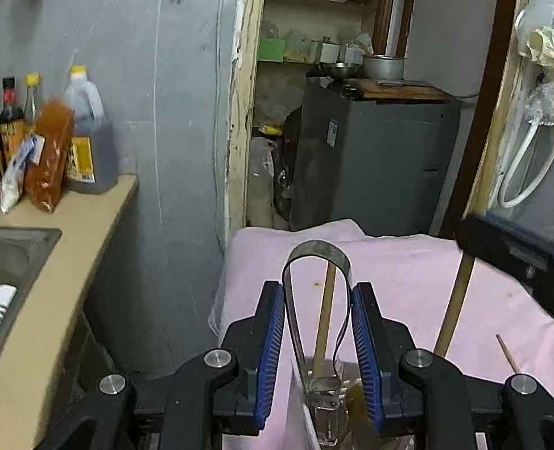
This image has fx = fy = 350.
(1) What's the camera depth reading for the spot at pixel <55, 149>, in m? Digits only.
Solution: 0.556
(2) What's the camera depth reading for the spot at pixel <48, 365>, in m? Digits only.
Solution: 0.317
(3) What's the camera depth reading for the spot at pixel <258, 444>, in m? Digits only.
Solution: 0.289
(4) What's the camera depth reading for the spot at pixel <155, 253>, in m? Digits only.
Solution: 0.852
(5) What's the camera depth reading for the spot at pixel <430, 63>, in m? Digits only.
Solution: 1.405
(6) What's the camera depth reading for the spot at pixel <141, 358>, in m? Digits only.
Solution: 1.046
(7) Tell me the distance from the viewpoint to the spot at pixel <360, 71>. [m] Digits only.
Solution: 1.360
